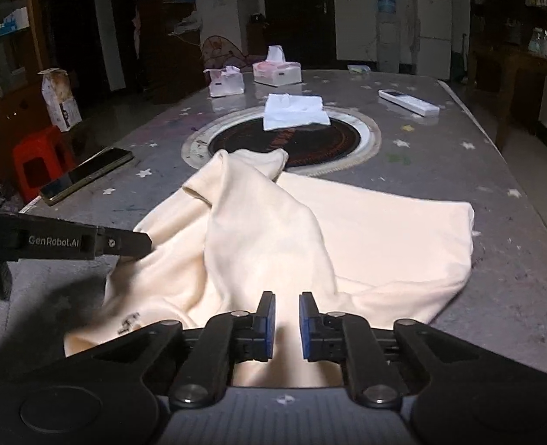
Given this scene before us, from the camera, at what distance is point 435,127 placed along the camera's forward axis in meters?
0.489

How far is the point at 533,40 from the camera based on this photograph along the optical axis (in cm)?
162.0

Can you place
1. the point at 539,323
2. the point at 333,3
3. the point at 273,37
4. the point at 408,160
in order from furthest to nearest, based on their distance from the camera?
the point at 273,37 > the point at 333,3 > the point at 408,160 > the point at 539,323

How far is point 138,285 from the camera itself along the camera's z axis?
0.183 m

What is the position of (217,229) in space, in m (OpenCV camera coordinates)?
(-0.035, 0.005, 0.203)

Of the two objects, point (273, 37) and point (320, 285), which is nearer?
point (320, 285)

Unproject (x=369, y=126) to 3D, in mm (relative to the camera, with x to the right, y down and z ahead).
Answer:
(159, -160, 505)

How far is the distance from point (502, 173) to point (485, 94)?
3.911 m

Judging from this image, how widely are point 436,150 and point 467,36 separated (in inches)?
181.89

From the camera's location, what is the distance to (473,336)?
180 millimetres

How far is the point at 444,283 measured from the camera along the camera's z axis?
7.65 inches

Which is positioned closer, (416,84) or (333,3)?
(416,84)

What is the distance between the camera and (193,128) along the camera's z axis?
575 millimetres

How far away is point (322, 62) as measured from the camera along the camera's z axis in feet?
14.256

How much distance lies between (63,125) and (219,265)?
2245mm

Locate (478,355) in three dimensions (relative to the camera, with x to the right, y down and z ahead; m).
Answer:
(0.049, 0.032, 0.061)

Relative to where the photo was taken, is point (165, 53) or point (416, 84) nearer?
point (416, 84)

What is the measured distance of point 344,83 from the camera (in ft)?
2.569

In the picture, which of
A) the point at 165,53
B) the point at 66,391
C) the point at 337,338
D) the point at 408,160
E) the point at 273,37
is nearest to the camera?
the point at 66,391

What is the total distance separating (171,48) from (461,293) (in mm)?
4021

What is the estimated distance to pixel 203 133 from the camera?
1.797ft

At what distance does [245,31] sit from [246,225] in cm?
440.9

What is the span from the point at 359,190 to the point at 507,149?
240.0cm
